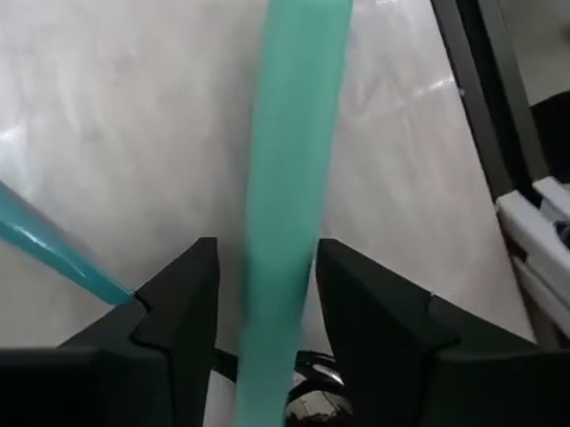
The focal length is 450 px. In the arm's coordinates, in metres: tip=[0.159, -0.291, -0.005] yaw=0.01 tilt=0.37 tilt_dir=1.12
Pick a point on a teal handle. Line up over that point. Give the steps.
Teal handle: pixel (289, 134)
Where the gripper would land: (265, 259)
Error right in the image ≈ 0.001 m
Error up in the image ≈ 0.029 m
Image right, in the arm's axes = (cos(yaw), sin(yaw)) = (cos(0.01), sin(0.01)) = (1.000, 0.010)
Image up, in the arm's axes = (-sin(yaw), cos(yaw)) = (-0.010, 1.000)
Move = error right × image right + error up × image up = 0.001 × (1.000, 0.010) + 0.029 × (-0.010, 1.000) = (0.001, 0.029) m
Goal = tip + move = (0.159, -0.291) + (0.001, 0.029) = (0.160, -0.262) m
Length of the move = √(0.001² + 0.029²) = 0.029 m
Lined up to begin with (within 0.02 m)? 0.029 ≥ 0.02, so no
